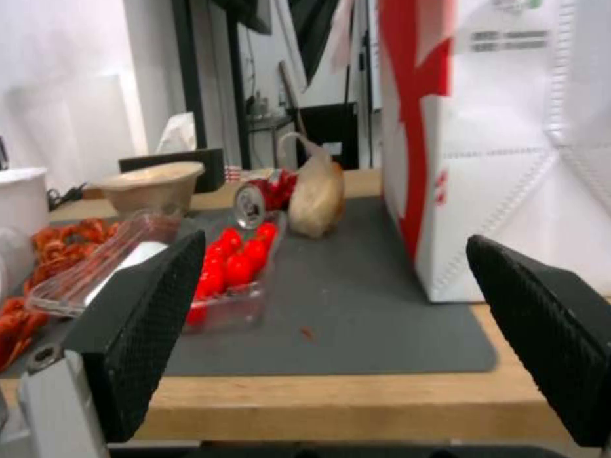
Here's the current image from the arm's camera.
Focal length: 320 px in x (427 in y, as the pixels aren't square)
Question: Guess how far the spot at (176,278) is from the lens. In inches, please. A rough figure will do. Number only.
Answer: 4

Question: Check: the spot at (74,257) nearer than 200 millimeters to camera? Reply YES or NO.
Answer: NO

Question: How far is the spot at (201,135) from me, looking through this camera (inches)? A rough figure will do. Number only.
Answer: 39

